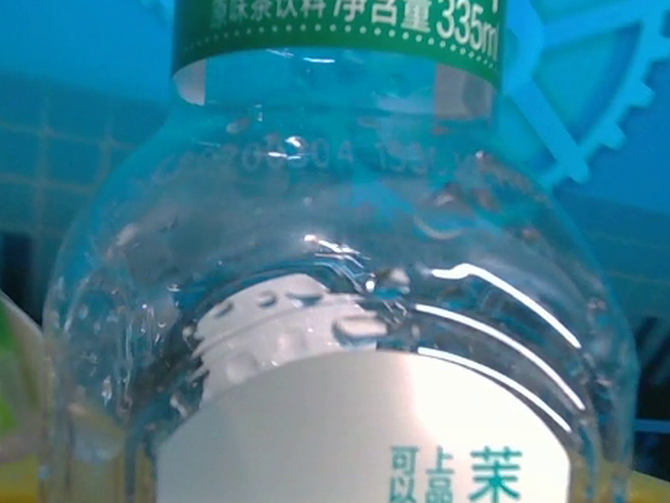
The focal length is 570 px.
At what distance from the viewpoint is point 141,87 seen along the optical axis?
1.131 ft

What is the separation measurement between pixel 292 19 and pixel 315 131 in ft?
0.04

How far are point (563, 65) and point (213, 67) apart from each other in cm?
40.7

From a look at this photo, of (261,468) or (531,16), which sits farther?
(531,16)

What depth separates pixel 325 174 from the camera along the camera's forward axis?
0.06 m

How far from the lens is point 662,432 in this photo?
0.70m

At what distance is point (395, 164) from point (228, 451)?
36 millimetres

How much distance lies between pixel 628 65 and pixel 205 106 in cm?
44.6

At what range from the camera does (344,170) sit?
64mm

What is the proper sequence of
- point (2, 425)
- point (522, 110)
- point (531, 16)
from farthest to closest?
point (522, 110) > point (531, 16) > point (2, 425)

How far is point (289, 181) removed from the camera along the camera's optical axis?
0.06 m

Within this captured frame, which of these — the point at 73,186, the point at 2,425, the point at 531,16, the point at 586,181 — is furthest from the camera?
the point at 586,181

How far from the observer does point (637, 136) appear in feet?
1.53

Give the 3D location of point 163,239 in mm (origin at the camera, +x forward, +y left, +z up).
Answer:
(60, 19, 1)

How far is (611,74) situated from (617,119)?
3.9 centimetres

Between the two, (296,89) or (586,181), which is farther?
(586,181)

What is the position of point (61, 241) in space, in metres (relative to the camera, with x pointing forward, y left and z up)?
(0.379, 0.190, 0.007)

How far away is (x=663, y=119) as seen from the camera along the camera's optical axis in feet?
1.53

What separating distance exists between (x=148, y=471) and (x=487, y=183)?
49mm

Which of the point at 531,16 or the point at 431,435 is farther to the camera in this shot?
the point at 531,16

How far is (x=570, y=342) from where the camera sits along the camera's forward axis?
6.2 centimetres

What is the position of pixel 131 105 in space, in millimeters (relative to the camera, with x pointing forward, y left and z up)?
(348, 129, 92)

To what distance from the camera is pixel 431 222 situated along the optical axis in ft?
0.20
